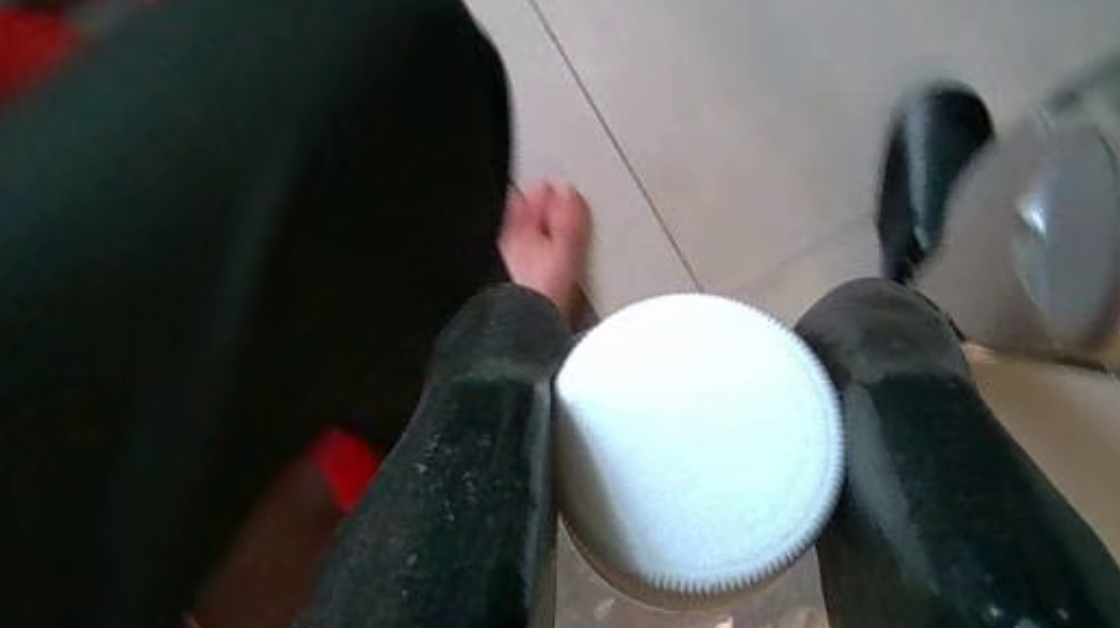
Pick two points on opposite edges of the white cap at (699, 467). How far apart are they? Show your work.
Real size: about 2.8 cm
Edge pixels: (699, 296), (699, 605)
Size in pixels = 605 - 296 = 309 px
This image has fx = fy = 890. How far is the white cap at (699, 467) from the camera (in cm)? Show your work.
Distance from the camera = focal length * real size / size in pixels = 890 * 2.8 / 309 = 8.1 cm
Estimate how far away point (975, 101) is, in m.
0.60
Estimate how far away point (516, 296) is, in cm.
9.7
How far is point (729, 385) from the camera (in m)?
0.08
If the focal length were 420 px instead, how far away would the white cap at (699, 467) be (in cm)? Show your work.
Distance from the camera = focal length * real size / size in pixels = 420 * 2.8 / 309 = 3.8 cm
